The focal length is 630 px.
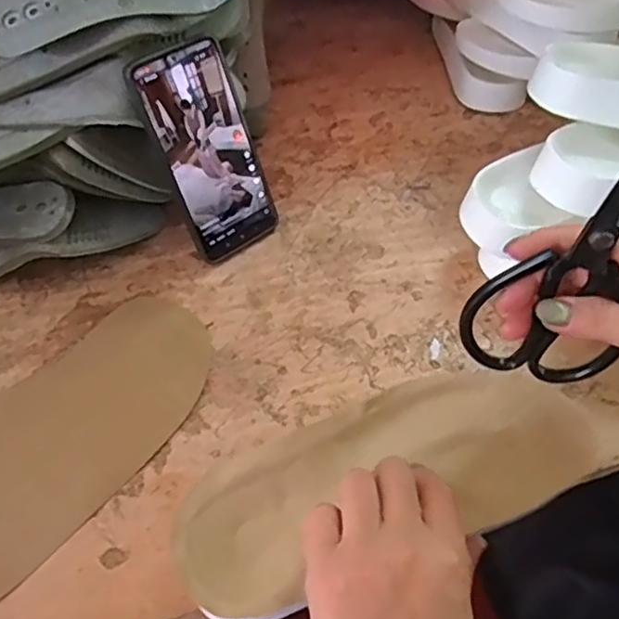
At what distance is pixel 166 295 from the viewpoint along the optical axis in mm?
509

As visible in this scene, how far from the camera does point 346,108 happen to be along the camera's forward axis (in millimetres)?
678

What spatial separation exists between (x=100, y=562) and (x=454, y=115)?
1.727 ft

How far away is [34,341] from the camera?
0.484 meters

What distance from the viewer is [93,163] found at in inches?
19.70

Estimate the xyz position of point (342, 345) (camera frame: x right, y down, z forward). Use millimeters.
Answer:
(25, 27, 471)

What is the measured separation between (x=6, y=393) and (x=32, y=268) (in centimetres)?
12.2

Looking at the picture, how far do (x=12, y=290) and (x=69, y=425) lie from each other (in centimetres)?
14.2

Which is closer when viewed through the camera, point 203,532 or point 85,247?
point 203,532

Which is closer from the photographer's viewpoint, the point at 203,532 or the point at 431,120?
the point at 203,532

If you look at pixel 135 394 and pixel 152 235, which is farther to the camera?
pixel 152 235

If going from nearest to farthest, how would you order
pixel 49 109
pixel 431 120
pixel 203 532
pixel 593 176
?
1. pixel 203 532
2. pixel 593 176
3. pixel 49 109
4. pixel 431 120

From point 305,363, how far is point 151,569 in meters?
0.171

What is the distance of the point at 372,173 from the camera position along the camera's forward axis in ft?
1.968

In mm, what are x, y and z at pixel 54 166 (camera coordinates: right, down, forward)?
(-200, -112, 496)

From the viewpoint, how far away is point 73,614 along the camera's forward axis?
1.167 feet

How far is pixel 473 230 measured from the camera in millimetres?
484

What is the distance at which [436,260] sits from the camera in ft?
1.720

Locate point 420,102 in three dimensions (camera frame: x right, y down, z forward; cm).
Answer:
(11.9, -22.0, 67.4)

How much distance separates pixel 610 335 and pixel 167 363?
0.299 meters

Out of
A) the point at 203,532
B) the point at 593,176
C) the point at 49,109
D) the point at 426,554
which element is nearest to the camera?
the point at 426,554

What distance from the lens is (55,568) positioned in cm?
37.1

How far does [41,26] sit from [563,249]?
0.382 m
